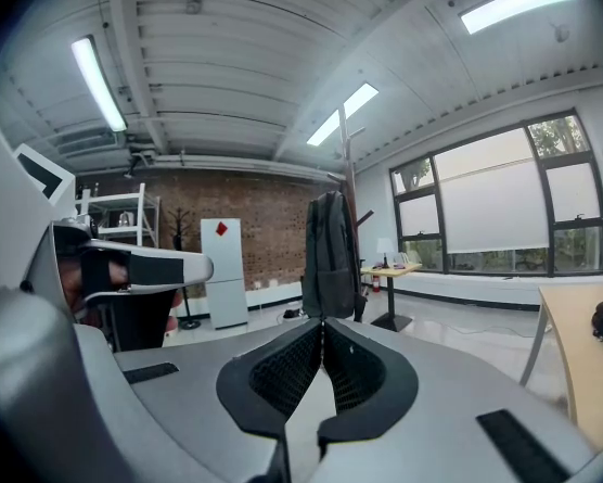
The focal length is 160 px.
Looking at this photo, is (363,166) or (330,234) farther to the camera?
(363,166)

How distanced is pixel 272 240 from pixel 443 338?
2.846m

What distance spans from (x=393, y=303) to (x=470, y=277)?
1.362m

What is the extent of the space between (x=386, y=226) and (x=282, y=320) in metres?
2.492

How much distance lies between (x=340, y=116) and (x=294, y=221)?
259.4 centimetres

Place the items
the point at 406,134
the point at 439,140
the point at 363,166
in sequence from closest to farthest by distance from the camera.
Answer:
the point at 439,140 → the point at 406,134 → the point at 363,166

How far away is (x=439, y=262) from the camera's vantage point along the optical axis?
219.2 centimetres

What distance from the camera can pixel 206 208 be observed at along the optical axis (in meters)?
2.532

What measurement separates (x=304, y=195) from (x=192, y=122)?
90.81 inches

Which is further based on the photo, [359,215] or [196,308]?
[359,215]

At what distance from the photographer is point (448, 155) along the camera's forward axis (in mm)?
1856

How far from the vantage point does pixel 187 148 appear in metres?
2.361

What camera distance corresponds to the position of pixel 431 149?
203.1 centimetres

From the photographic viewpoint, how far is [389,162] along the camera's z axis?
272.9cm

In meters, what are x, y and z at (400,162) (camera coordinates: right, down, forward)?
(1.849, -1.529, 2.585)

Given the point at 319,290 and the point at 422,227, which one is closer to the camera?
the point at 319,290

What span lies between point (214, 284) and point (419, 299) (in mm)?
3095

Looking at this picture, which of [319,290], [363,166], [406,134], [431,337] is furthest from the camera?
[363,166]

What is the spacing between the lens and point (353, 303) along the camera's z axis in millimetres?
447

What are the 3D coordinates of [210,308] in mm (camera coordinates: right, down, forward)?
(-1186, 858, 1934)

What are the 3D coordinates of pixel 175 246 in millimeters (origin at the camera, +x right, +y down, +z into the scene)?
(-1787, 74, 2059)

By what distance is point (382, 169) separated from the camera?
9.338 ft

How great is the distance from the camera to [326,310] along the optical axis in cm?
45.1
